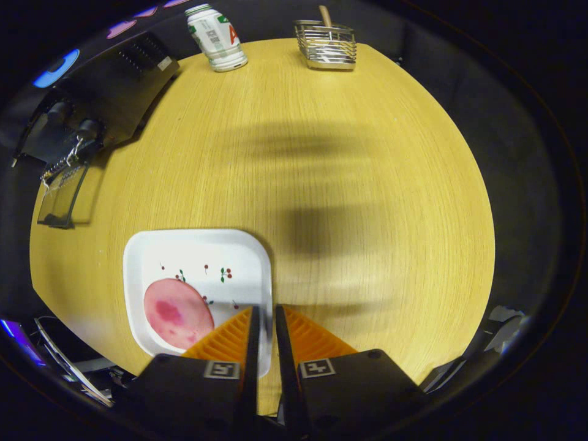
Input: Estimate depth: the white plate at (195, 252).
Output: 15.4 cm
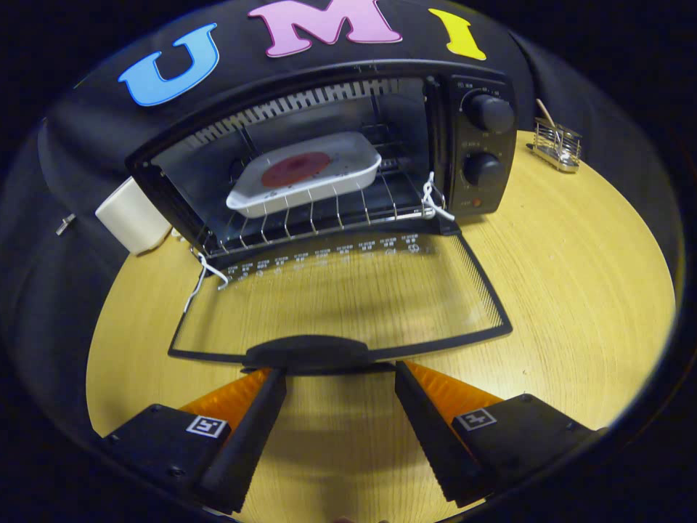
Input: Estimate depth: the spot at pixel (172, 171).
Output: 17.2 cm
